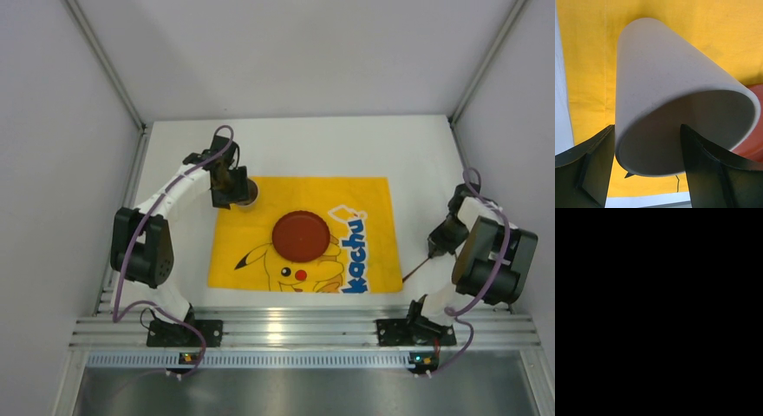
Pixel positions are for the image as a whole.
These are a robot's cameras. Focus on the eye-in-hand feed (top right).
the cup near <671, 88> depth from viewpoint (inches) = 3
